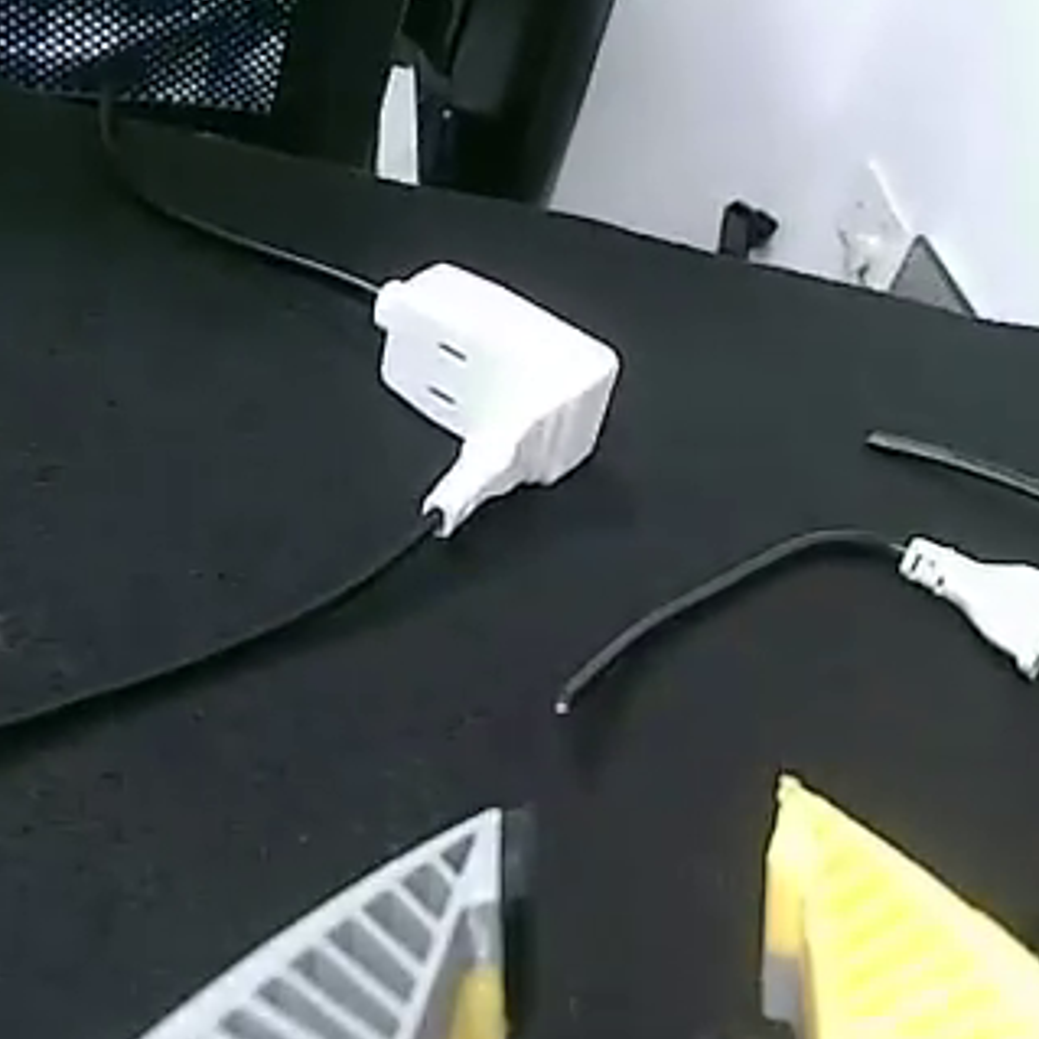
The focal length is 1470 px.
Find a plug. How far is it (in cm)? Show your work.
Location: (493, 369)
Edges: (419, 408), (608, 346)
Span in the image = √((608 - 419)² + (408 - 346)²) = 199 px
Physical span ≈ 4.3 cm
Distance from the camera = focal length · physical span / span in the image = 1470 · 4.3 / 199 = 31.8 cm
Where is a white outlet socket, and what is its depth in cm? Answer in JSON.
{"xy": [877, 239], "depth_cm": 154.2}
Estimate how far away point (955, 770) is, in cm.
28.9
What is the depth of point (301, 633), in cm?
26.0
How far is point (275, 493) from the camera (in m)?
0.29
